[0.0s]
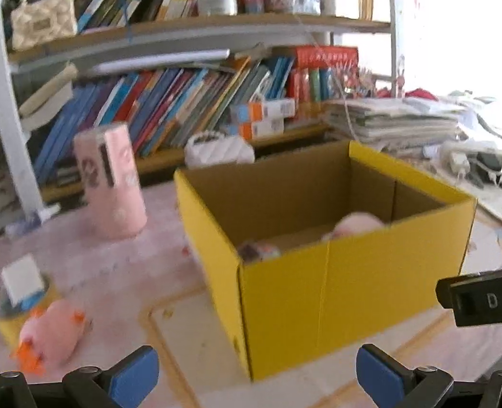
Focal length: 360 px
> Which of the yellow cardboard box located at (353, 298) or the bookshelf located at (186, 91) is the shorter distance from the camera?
The yellow cardboard box.
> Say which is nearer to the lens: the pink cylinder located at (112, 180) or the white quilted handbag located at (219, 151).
The pink cylinder.
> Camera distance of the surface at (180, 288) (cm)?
Roughly 39.2 centimeters.
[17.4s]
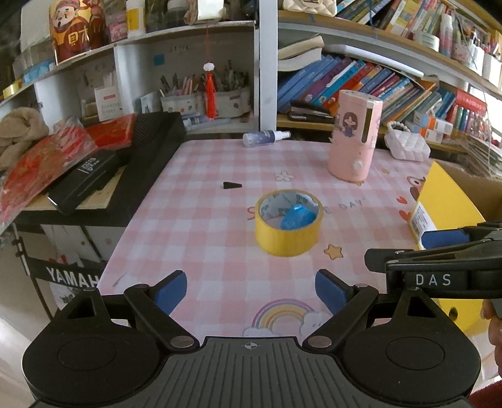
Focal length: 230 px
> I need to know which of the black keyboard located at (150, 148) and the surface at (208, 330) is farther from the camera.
The black keyboard located at (150, 148).
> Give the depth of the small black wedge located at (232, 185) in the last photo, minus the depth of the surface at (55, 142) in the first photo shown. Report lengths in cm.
-27.0 centimeters.
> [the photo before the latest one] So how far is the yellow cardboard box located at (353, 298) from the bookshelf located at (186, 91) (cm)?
Roughly 63.4 centimeters.
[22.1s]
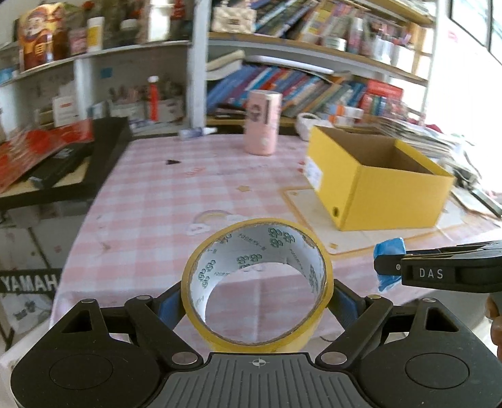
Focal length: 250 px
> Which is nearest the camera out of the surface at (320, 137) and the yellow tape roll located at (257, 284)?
The yellow tape roll located at (257, 284).
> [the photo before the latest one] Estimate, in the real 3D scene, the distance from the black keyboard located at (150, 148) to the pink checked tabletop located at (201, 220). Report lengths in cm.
Roughly 22.7 centimeters.
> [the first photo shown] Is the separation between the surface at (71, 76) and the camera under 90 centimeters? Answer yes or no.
Yes.
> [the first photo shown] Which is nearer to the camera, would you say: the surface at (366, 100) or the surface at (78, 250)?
The surface at (78, 250).
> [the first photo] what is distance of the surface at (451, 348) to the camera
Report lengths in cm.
Roughly 27.5 centimeters.
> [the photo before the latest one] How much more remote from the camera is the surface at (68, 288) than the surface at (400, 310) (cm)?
Roughly 64.8 centimeters.
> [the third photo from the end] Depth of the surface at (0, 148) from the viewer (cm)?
Roughly 71.2 centimeters.
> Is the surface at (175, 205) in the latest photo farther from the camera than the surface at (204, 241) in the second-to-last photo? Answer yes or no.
Yes.
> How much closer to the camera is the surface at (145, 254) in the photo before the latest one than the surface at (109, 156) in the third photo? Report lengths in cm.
26.3 centimeters.
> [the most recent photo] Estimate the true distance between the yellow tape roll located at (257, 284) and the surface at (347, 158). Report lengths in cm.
Roughly 23.2 centimeters.
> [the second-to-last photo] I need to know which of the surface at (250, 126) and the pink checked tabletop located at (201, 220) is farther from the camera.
The surface at (250, 126).
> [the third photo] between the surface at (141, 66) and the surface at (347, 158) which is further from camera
The surface at (141, 66).
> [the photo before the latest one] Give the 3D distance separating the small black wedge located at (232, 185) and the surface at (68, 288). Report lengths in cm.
Roughly 86.4 centimeters.
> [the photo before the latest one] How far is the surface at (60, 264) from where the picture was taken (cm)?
Roughly 69.9 centimeters.
